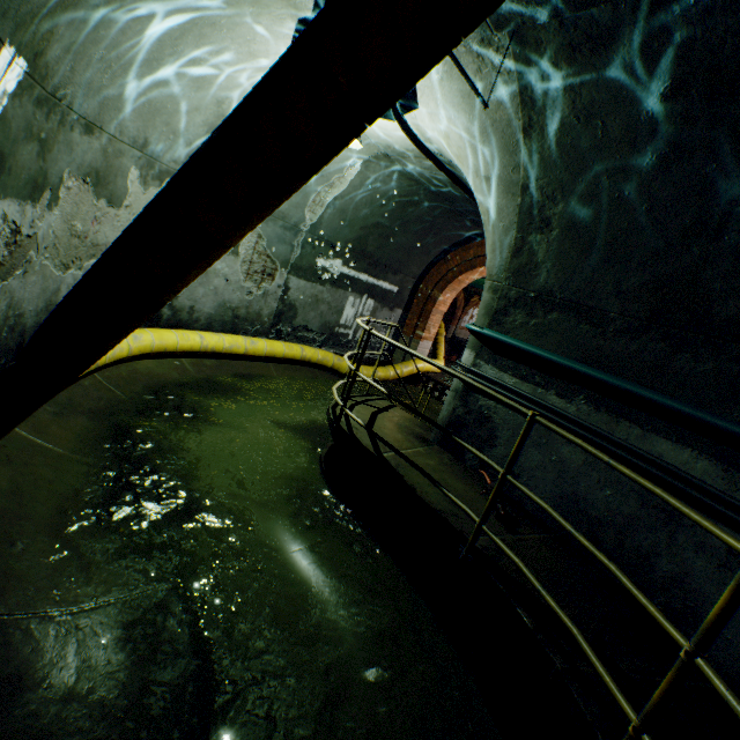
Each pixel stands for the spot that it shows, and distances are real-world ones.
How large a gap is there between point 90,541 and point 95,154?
390 centimetres

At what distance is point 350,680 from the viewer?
2.70m

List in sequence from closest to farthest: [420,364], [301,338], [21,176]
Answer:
[21,176] → [301,338] → [420,364]

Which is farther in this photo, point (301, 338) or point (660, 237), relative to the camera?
point (301, 338)

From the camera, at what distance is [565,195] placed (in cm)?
358

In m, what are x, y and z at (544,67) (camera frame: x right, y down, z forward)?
(1.38, -2.40, 2.94)

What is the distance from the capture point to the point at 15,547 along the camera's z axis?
2.45 meters

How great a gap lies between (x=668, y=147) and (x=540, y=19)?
4.34 feet

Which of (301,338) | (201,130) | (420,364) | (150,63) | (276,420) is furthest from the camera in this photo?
(420,364)

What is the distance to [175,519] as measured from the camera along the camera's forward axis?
11.6 ft

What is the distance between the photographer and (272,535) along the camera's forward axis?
3.78m

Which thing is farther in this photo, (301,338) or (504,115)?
(301,338)

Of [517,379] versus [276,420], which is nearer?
[517,379]

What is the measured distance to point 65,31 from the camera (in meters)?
2.62

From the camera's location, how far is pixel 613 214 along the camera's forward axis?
3.34 m

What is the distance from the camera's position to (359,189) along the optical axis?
7301mm

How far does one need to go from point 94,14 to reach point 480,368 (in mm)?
4706

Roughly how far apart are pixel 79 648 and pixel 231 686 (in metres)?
0.94

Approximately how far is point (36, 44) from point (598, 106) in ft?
13.3

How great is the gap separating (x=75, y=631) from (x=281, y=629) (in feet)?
4.41

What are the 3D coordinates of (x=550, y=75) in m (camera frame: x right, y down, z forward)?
(1.45, -2.35, 2.96)

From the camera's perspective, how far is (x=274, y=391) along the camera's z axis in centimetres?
723

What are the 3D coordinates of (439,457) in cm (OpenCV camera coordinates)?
(88, 110, 466)
